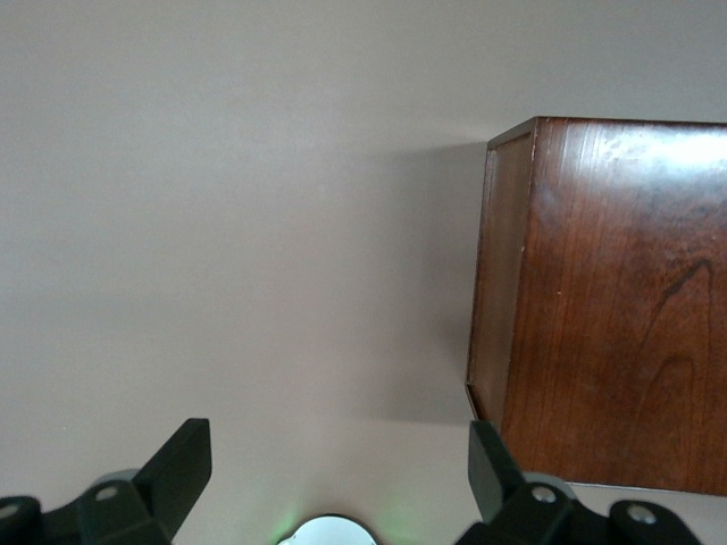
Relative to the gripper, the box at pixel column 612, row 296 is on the right.
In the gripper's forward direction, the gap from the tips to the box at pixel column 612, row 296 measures 0.23 metres.
